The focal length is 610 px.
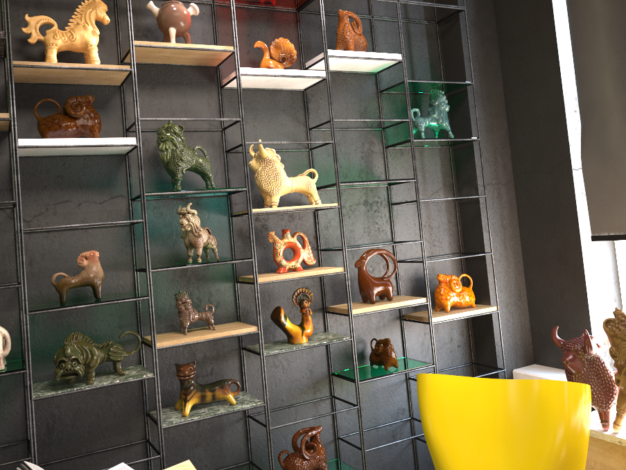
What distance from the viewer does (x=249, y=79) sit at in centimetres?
303

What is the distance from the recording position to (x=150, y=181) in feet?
9.71

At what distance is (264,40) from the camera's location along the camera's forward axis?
3.27 m

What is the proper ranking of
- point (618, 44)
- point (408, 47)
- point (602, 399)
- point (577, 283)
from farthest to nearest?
point (408, 47) > point (577, 283) > point (618, 44) > point (602, 399)

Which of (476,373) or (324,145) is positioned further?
(476,373)

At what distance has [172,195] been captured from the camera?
2.94 metres

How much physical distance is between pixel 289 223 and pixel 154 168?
30.5 inches

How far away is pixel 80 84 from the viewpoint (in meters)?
2.81

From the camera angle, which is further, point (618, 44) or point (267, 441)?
point (618, 44)

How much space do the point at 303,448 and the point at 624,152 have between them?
220 cm

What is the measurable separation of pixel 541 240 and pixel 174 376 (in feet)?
7.36

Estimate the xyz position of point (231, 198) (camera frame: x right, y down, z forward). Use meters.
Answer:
(-0.42, -0.19, 3.16)

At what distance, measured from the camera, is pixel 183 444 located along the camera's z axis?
9.85ft

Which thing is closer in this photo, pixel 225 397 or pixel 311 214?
pixel 225 397

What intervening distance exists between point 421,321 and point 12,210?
2294 mm

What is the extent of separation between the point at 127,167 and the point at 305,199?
3.17ft

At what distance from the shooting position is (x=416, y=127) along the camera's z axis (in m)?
3.54

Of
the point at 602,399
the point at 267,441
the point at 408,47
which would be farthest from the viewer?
the point at 408,47

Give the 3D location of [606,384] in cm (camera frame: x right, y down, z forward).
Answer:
(126, 64, 271)

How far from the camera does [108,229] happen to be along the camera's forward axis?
2.86 m

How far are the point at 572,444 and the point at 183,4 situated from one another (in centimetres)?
248

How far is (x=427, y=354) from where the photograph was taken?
145 inches

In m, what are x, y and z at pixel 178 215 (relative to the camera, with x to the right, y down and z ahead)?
(-0.67, -0.10, 3.02)
